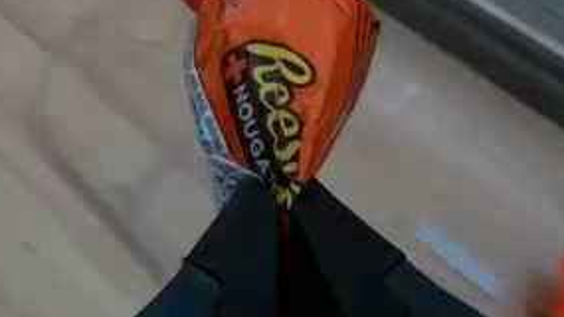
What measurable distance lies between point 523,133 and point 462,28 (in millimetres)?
57

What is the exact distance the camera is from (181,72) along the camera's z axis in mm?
313

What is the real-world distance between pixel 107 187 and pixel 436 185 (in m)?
0.147

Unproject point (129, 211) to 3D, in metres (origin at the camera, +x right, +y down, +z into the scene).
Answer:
(-0.069, 0.023, 0.284)

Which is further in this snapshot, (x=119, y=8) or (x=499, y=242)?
(x=119, y=8)

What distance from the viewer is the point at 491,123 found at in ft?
1.023

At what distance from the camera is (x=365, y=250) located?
0.262 feet

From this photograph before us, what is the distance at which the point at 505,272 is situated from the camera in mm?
286

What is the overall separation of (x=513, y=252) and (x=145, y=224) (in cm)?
15.7

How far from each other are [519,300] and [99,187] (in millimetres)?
183

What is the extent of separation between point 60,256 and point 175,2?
0.141 metres

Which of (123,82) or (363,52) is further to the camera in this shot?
(123,82)

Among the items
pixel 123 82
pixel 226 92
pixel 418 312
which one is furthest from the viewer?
pixel 123 82

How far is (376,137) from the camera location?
12.00 inches

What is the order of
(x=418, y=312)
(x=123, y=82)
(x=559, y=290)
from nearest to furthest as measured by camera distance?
(x=418, y=312) → (x=559, y=290) → (x=123, y=82)

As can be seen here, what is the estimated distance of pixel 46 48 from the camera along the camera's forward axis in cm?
31.3

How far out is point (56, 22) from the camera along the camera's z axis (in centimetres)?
31.9

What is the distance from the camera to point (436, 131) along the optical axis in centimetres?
30.8

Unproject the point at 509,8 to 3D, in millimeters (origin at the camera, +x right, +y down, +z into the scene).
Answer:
(107, -72, 318)

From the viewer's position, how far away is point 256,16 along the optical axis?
11.2cm

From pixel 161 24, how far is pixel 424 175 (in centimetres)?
14.7

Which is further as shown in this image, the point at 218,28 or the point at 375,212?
the point at 375,212

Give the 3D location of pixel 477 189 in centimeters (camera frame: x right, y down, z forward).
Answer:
(8.5, 1.2, 29.9)
